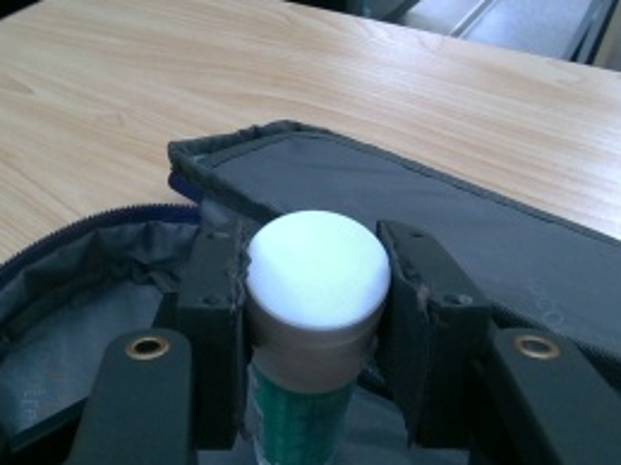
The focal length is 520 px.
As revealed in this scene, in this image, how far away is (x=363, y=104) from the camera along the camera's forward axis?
0.312m

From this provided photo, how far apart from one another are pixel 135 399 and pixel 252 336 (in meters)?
0.034

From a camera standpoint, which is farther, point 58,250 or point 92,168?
point 92,168

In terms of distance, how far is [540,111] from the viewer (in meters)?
0.303

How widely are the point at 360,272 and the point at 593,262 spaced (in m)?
0.128

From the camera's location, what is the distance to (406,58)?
0.350 m

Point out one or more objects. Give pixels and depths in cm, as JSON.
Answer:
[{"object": "open grey pouch", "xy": [509, 250], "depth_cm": 18.1}, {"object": "white-capped green vial", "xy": [308, 348], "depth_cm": 8.7}]

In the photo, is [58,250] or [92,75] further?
[92,75]

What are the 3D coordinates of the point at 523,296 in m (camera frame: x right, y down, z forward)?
(0.061, 0.018, 0.154)

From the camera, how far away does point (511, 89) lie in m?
0.319

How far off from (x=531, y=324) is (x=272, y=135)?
153 millimetres

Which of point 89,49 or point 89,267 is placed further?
point 89,49

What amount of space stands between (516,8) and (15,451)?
215.8 cm

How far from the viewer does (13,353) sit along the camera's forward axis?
17.0 centimetres

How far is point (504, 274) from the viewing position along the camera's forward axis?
0.165 meters

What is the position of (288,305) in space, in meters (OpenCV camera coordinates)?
(-0.004, 0.012, 0.086)

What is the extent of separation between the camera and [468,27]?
1825mm

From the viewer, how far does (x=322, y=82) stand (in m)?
0.330
